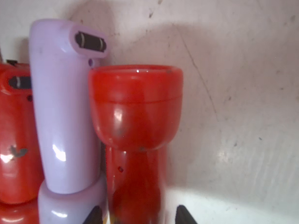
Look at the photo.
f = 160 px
1. From where this photo was taken, how far away is the red flashlight near (134, 117)? [inches]
2.5
2. By how much, and which way, is the red flashlight near (134, 117) off to the side of the gripper? [inches] Use signs: + is right.
-0.1
